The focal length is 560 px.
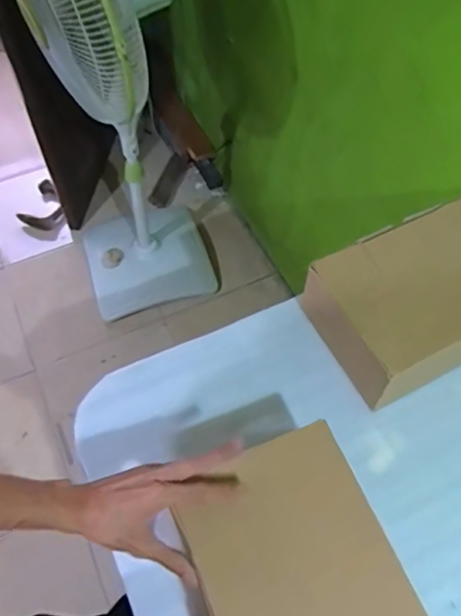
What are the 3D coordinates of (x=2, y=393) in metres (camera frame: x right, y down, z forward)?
(-0.689, 0.256, 1.719)

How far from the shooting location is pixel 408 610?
22.53 inches

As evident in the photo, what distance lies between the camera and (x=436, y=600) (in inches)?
26.46

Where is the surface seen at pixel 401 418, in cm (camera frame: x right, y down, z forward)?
(23.6, 15.2, 78.8)

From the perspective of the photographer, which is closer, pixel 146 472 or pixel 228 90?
pixel 146 472

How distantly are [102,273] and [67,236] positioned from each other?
31.1 cm

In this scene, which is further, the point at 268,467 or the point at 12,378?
the point at 12,378

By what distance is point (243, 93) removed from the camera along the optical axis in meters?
1.69

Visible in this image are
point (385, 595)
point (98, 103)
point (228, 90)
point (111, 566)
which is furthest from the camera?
point (228, 90)

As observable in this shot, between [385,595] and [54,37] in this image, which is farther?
[54,37]

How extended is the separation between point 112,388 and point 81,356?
101.0 centimetres

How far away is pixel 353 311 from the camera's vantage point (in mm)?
759

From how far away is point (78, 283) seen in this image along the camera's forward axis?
6.247 feet

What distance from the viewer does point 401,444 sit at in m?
0.77

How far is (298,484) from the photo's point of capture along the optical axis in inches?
25.62

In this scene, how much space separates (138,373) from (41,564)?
943 mm

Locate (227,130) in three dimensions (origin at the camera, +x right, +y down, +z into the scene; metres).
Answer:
(-0.012, -0.617, 1.918)

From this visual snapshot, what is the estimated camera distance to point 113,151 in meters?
2.31

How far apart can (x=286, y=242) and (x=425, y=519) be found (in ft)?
3.90

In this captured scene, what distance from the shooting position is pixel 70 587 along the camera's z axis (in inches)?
58.66

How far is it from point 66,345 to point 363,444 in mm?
1237

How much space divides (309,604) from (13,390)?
1342 mm

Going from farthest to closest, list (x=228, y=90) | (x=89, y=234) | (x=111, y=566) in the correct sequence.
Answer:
(x=89, y=234) > (x=228, y=90) > (x=111, y=566)
